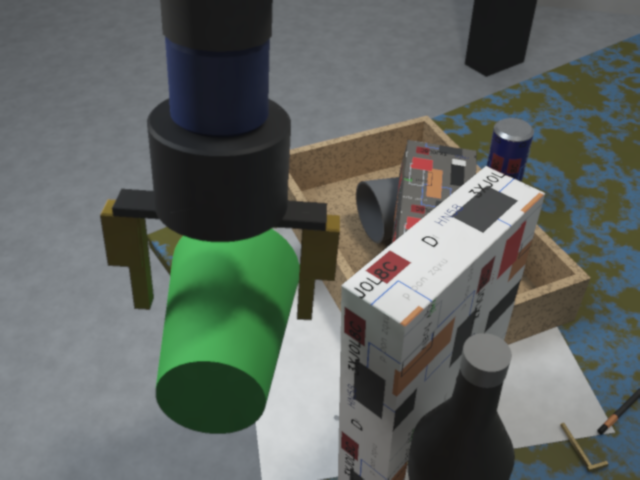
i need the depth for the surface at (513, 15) 2809 mm
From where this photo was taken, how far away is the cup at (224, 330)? 369 mm
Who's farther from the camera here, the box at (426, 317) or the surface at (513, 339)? The surface at (513, 339)
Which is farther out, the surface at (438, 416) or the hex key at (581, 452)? The hex key at (581, 452)
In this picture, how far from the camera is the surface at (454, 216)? 515 mm
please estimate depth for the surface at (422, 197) 813 mm
